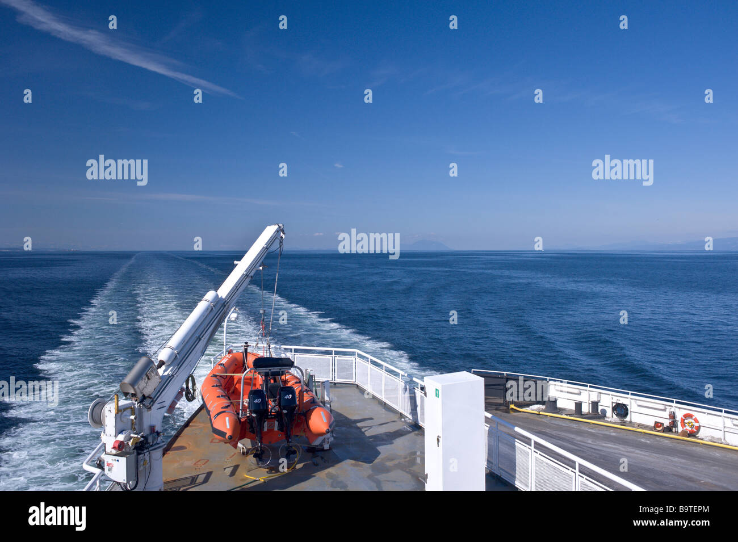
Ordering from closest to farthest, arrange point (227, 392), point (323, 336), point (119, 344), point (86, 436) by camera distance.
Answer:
point (227, 392) < point (86, 436) < point (119, 344) < point (323, 336)

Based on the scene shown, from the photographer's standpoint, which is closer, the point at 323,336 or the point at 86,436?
the point at 86,436

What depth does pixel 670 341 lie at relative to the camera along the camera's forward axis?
38.8 meters

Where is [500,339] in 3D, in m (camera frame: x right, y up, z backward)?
(11.96, -6.17, -38.94)

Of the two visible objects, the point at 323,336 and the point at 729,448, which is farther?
the point at 323,336

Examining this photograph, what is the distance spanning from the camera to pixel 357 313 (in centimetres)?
4919

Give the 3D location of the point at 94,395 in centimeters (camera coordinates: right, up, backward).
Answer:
(-1246, -564, -1950)

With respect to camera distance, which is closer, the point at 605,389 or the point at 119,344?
the point at 605,389

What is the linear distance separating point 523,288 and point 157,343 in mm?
63539

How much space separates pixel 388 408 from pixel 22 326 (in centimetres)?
4076

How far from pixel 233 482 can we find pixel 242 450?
3.42 ft

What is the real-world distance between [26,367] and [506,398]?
89.9 feet

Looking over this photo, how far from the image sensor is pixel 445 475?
602 cm

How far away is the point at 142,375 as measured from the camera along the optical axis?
693 cm

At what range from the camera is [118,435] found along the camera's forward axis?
6594 mm

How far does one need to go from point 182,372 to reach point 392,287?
69.2 metres

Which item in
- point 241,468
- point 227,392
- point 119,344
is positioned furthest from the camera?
point 119,344

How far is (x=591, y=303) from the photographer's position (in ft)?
193

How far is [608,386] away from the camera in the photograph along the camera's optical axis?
90.6ft

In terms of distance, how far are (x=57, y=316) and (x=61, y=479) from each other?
116 feet

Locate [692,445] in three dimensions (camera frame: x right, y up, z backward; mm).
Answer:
(9870, -5320, -13117)

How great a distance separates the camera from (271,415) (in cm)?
927

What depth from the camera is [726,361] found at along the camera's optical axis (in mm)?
32969
